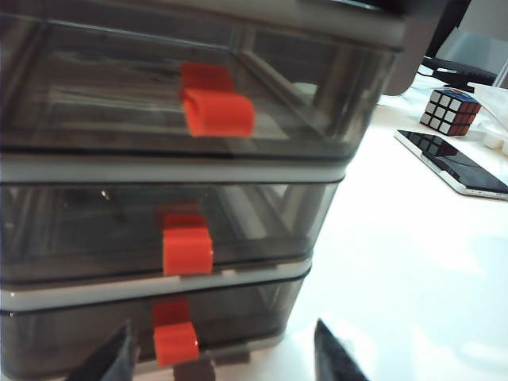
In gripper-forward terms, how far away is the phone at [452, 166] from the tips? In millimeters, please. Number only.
350
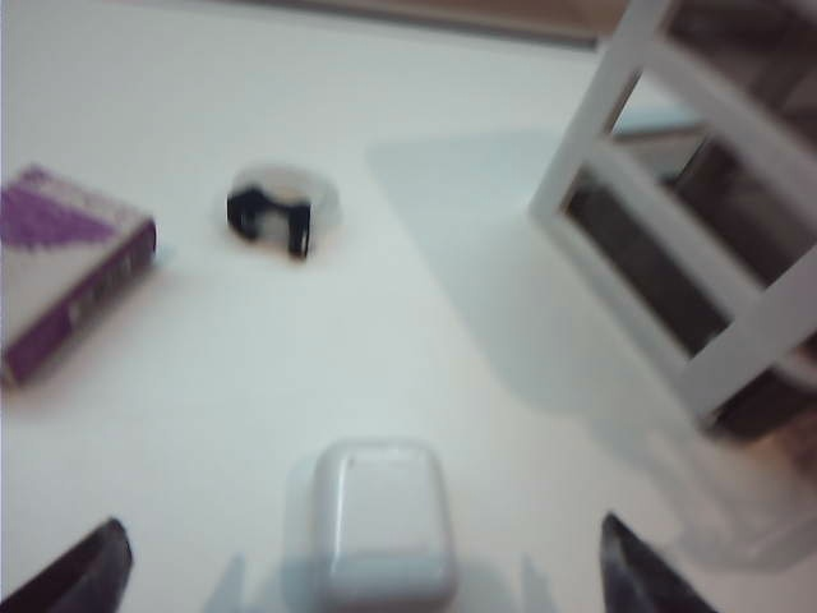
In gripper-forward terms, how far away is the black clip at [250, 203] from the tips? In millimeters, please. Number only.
179
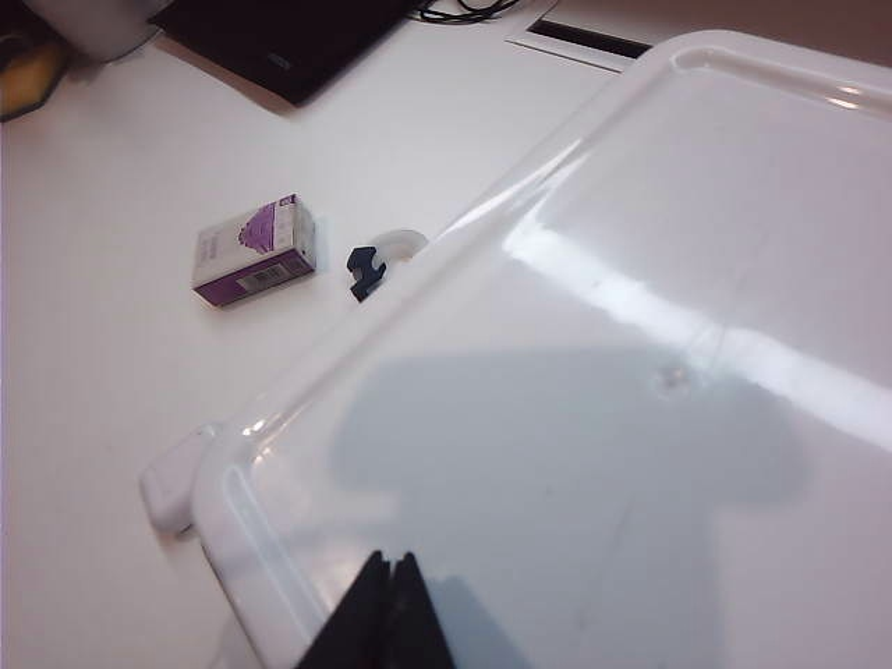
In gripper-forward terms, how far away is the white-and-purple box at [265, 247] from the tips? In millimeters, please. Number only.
298
